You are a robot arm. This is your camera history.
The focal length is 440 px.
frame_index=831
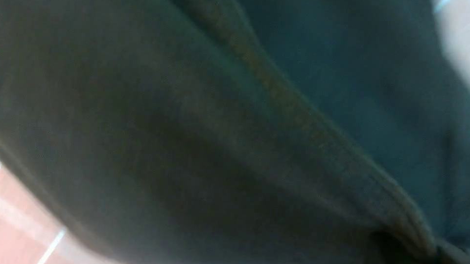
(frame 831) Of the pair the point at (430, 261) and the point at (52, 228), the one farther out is the point at (52, 228).
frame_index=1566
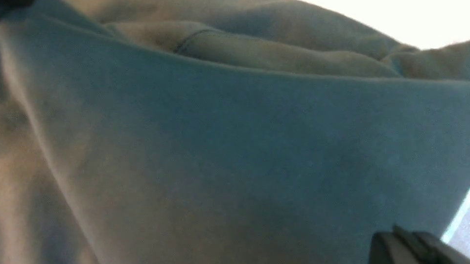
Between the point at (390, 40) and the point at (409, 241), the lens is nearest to the point at (409, 241).
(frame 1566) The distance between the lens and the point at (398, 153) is 0.19 metres.
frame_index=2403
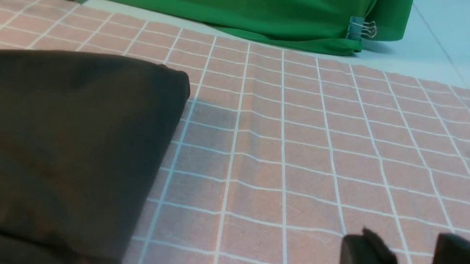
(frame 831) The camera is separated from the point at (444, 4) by 0.24 metres.
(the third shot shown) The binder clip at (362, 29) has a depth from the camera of 0.68 metres.
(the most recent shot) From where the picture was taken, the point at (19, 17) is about 0.54 metres away.
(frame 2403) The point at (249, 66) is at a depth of 0.55 metres.
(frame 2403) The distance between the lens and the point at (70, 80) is 0.36 metres.
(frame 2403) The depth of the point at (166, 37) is 0.57 metres.
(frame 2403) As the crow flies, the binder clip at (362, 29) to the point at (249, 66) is 0.23 metres.
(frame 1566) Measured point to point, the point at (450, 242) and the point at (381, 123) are 0.08 metres apart.
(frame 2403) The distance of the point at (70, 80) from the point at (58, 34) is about 0.19 metres.
